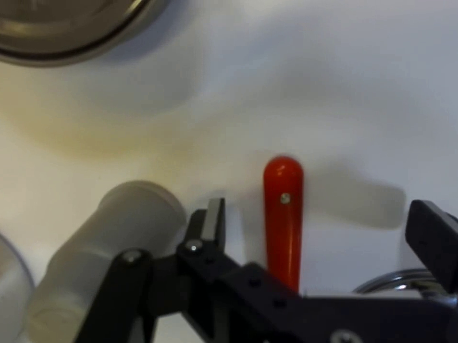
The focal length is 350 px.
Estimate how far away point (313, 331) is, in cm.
7.4
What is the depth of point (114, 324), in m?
0.083
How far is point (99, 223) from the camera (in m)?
0.140
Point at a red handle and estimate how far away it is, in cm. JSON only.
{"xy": [284, 221], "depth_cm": 16.2}
